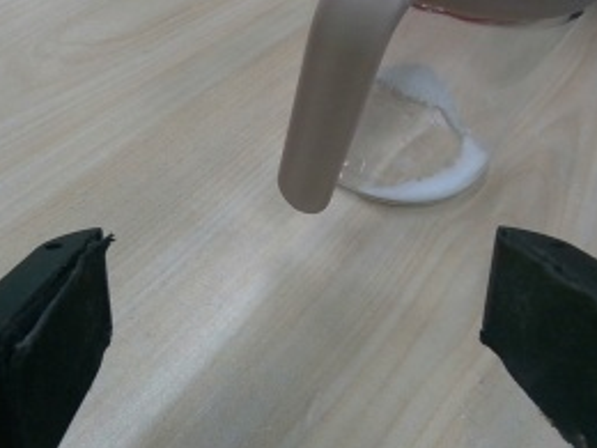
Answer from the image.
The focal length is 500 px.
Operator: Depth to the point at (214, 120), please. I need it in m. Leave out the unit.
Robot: 0.196
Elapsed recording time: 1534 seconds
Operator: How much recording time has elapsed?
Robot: 1534 seconds
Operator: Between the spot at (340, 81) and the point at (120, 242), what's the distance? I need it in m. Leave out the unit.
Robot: 0.088
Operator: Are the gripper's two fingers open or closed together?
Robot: The gripper's fingers are open, with a wide gap between them.
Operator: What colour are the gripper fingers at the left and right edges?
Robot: Black
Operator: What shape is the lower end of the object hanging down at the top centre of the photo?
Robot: Its lower end is rounded.
